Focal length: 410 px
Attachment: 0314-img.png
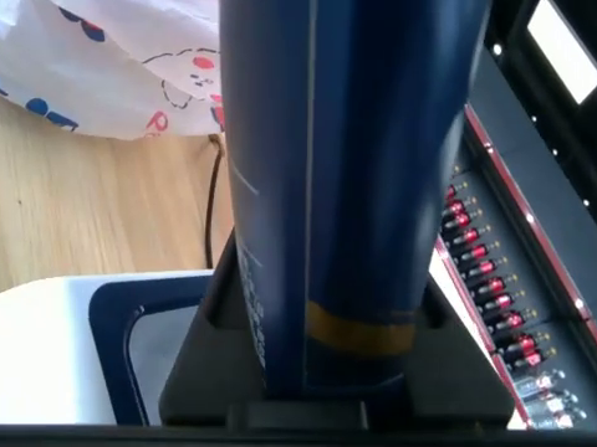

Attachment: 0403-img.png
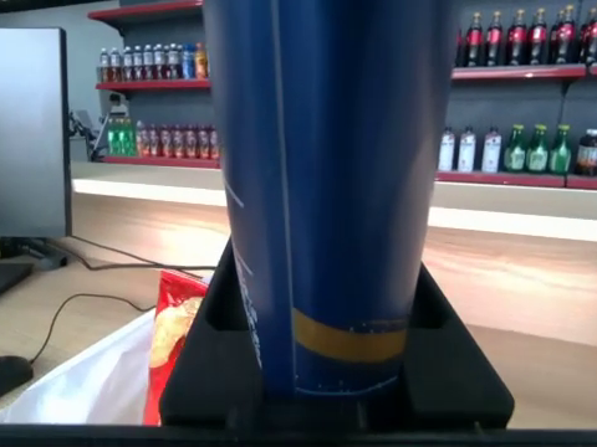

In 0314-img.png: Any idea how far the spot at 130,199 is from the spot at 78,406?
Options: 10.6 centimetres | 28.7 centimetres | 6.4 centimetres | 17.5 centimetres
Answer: 17.5 centimetres
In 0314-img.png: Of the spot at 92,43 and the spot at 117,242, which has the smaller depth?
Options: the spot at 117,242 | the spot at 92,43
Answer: the spot at 92,43
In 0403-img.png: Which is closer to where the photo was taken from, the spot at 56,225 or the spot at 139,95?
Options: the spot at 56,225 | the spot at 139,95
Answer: the spot at 56,225
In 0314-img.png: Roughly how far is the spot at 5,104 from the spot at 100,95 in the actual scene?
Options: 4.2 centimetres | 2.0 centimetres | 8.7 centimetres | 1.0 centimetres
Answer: 4.2 centimetres
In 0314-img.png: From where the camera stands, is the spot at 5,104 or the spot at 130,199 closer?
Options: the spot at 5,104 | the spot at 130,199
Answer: the spot at 5,104
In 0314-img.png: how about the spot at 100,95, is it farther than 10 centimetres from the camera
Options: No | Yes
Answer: Yes
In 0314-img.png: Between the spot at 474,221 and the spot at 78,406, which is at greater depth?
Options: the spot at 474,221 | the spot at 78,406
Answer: the spot at 474,221
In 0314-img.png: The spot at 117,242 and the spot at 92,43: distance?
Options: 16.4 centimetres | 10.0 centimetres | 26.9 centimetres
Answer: 10.0 centimetres
